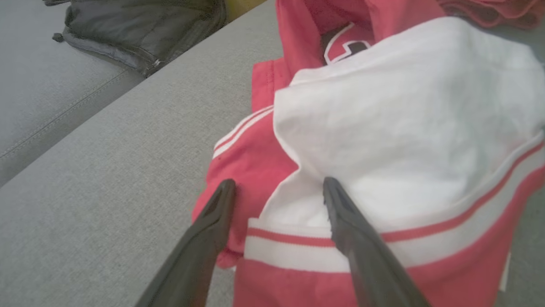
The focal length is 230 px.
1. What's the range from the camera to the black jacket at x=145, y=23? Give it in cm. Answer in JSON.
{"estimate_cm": 36.9}
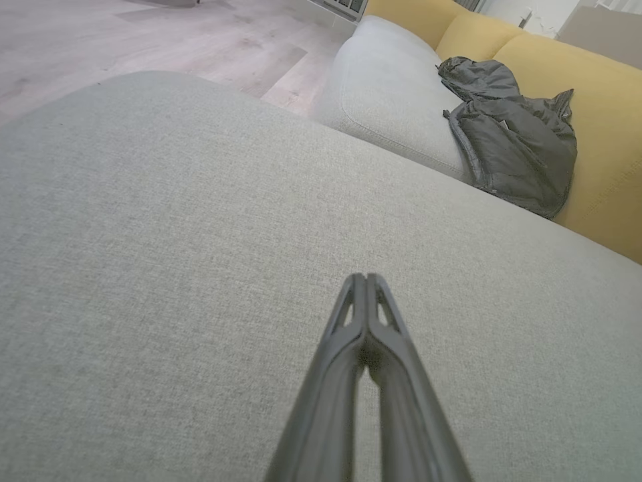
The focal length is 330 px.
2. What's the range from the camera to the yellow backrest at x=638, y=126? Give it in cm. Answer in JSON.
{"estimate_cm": 58.9}
